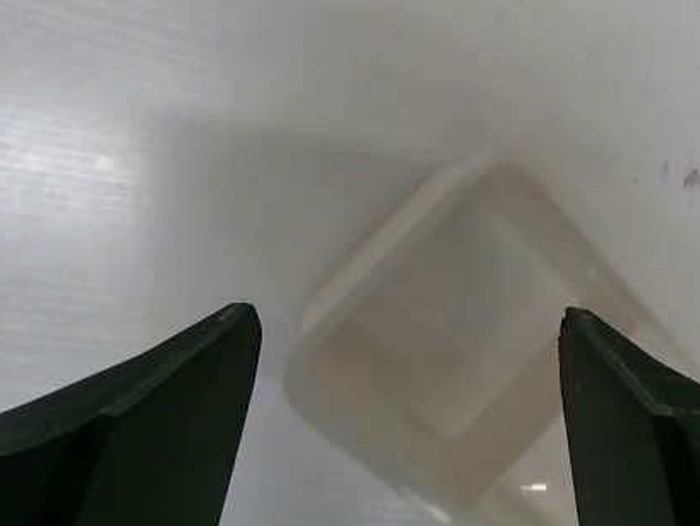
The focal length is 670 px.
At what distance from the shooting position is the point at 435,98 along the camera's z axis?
23.3 centimetres

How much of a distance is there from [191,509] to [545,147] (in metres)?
0.183

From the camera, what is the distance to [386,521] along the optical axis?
266mm

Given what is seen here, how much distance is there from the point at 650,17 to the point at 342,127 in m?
0.125

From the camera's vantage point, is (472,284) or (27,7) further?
(472,284)

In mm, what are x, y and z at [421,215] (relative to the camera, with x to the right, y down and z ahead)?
(26, -17, 238)

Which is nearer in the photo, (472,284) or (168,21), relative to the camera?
(168,21)

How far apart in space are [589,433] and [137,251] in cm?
16.5

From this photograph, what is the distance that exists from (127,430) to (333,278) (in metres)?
0.151

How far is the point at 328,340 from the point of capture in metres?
0.245

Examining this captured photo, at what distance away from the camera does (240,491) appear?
253 mm

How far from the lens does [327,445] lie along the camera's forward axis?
0.254m

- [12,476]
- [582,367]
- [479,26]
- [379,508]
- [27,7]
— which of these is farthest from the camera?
[379,508]

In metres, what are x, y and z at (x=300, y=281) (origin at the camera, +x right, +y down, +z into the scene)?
(-0.017, 0.007, 0.239)

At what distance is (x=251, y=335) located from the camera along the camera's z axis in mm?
149

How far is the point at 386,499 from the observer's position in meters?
0.263

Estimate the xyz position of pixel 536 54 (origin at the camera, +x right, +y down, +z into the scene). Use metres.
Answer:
(0.068, -0.076, 0.235)

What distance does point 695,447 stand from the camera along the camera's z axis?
0.067 m

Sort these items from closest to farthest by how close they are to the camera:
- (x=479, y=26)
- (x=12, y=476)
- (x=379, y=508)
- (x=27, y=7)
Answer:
(x=12, y=476)
(x=27, y=7)
(x=479, y=26)
(x=379, y=508)

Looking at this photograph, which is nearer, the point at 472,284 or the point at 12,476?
the point at 12,476

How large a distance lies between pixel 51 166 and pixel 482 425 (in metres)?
0.179

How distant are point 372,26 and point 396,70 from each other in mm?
17

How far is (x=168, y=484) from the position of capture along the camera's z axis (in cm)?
10.6
